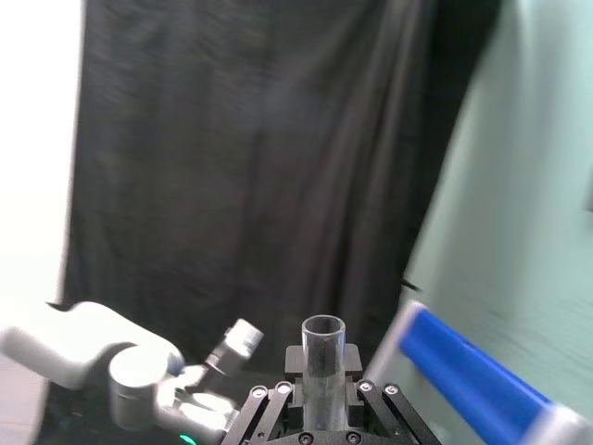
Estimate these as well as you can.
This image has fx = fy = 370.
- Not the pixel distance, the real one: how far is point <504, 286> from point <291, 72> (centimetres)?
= 91.1
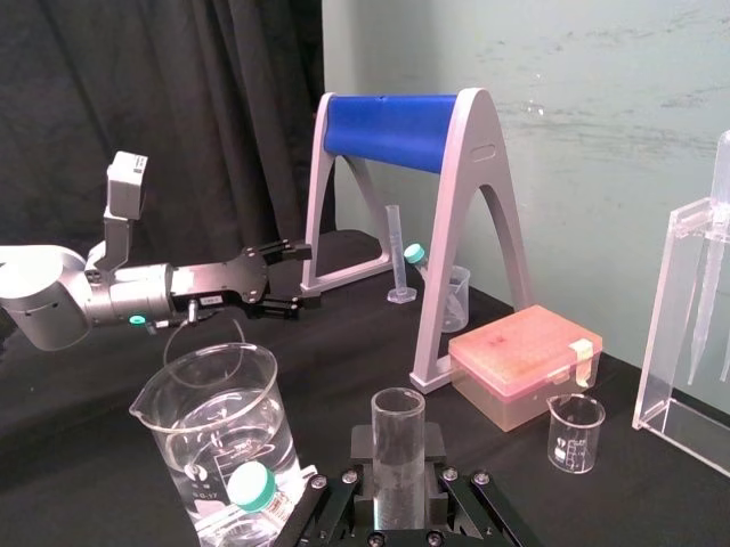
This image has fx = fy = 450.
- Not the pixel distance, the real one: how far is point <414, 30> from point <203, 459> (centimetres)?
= 98.1
